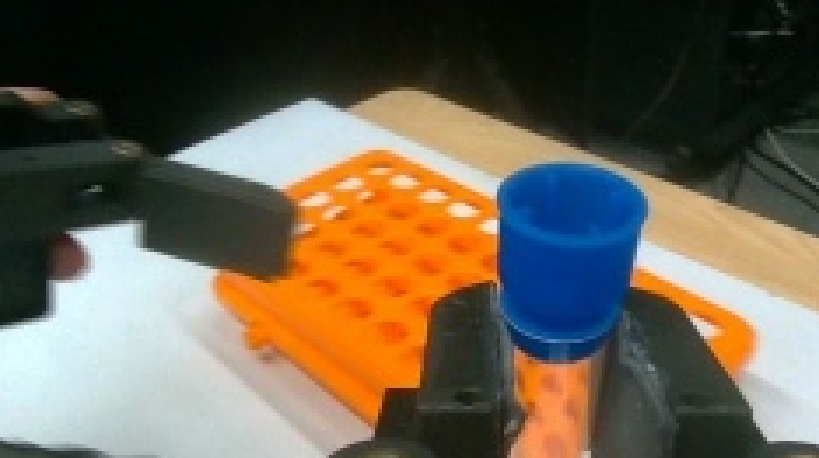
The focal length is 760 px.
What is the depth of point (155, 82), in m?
1.15
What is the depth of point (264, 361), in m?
0.37
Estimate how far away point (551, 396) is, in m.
0.09
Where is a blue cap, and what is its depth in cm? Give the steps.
Location: (572, 208)
Edges: (572, 166), (572, 358)
Size in the image = 358 - 166 = 192 px
Real size ≈ 2.0 cm
Distance = focal length × real size / size in the image = 760 × 2.0 / 192 = 7.9 cm
